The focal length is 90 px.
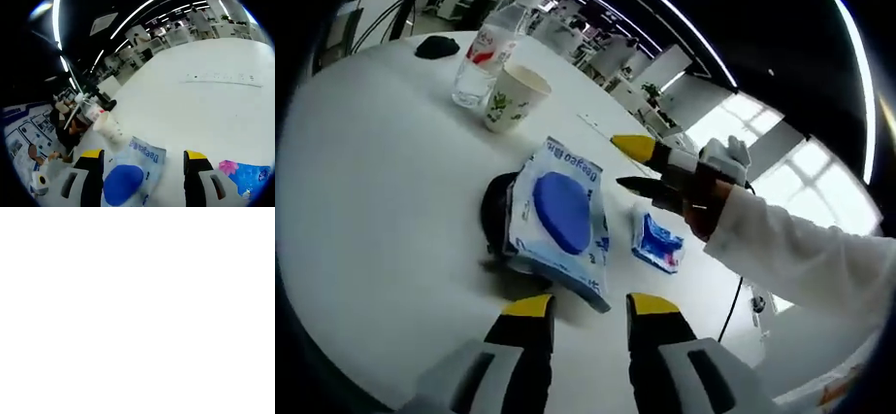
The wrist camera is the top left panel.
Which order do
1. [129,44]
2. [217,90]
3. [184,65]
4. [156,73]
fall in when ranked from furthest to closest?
[129,44] → [156,73] → [184,65] → [217,90]

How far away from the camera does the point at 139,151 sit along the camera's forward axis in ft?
0.56

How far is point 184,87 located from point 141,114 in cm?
15.8

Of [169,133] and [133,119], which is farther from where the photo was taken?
[133,119]

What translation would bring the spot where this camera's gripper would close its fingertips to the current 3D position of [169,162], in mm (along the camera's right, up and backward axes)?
(38, -42, -9)

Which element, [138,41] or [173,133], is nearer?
[173,133]

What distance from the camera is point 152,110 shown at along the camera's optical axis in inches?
10.39

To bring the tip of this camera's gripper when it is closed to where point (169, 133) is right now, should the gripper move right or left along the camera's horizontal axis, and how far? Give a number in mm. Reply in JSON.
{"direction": "right", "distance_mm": 46}

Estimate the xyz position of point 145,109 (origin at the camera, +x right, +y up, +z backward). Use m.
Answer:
(0.010, -0.005, -0.290)

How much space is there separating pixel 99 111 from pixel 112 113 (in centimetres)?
15.9

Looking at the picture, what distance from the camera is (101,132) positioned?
0.21 meters

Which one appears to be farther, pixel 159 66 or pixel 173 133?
pixel 159 66

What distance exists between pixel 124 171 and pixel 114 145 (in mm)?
118

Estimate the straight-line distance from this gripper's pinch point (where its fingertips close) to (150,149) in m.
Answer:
0.03

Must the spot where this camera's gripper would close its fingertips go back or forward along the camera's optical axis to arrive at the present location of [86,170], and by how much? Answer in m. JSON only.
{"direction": "back", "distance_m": 0.074}

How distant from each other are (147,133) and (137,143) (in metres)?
0.04

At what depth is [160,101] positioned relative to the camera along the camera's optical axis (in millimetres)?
272

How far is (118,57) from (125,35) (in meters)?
1.27

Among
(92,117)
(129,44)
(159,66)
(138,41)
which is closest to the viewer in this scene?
(92,117)

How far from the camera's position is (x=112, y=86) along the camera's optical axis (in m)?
1.90

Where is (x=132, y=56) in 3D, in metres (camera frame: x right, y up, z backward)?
(-0.430, 2.274, -3.570)

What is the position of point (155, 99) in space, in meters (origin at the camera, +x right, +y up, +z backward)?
(0.044, 0.027, -0.294)

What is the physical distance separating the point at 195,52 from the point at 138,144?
1.722ft

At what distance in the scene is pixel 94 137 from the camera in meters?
0.37

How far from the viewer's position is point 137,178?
4.99 inches

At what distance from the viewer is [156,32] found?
244.0cm

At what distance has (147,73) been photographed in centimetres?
52.2
